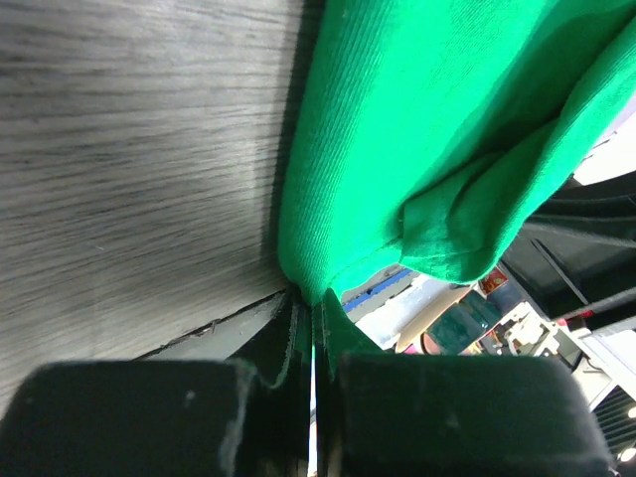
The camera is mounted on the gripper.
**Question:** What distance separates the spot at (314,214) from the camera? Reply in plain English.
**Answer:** From the viewpoint of this photo, the spot at (314,214) is 98 mm away.

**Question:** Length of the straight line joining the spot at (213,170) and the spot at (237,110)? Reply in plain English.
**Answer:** In the real scene, the spot at (213,170) and the spot at (237,110) are separated by 12 mm, point to point.

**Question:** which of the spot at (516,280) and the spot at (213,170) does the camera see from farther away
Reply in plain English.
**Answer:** Looking at the spot at (516,280) and the spot at (213,170), the one further back is the spot at (516,280).

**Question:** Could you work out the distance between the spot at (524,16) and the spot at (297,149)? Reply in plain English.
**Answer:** Straight-line distance, the spot at (524,16) to the spot at (297,149): 69 mm.

